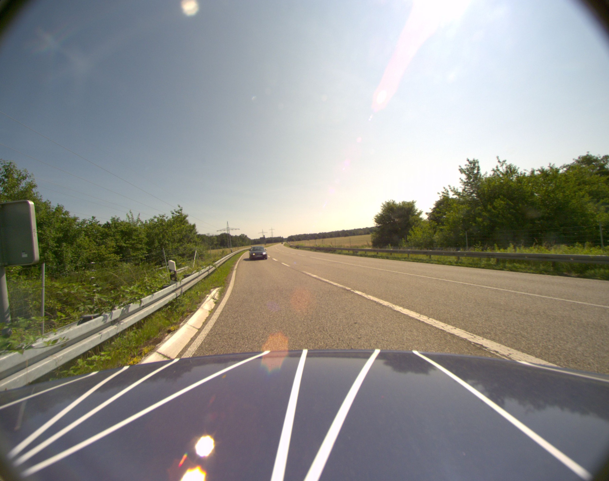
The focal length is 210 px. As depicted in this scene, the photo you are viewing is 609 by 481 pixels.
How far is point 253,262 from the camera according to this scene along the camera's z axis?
64.0 ft

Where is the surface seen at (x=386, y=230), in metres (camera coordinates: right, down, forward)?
(11.49, -1.82, 30.32)

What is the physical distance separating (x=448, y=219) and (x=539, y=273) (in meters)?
11.0

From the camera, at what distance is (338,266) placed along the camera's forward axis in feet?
49.7

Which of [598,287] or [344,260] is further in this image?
[344,260]

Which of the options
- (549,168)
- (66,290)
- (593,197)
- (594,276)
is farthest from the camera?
(549,168)

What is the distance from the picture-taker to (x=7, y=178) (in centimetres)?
819

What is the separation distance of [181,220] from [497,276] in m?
21.9

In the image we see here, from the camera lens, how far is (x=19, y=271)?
2459 mm

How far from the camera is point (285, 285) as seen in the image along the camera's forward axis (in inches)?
332

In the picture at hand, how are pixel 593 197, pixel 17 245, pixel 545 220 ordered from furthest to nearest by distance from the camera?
pixel 593 197
pixel 545 220
pixel 17 245

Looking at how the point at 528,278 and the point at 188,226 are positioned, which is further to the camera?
the point at 188,226

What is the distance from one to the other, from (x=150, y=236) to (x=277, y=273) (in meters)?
11.8

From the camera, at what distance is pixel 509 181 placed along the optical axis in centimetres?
1926

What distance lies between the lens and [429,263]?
13.8 metres

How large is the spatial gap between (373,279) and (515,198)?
609 inches

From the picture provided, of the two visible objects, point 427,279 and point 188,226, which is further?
point 188,226

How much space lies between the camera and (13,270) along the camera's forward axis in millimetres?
2466

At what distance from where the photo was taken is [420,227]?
27554 mm

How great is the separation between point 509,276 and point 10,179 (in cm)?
2056

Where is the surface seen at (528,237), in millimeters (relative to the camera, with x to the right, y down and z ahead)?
(15423, -407, 14796)

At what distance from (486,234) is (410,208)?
13.3 meters

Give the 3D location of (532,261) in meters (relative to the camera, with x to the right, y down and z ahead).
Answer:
(9.93, 0.81, 9.34)
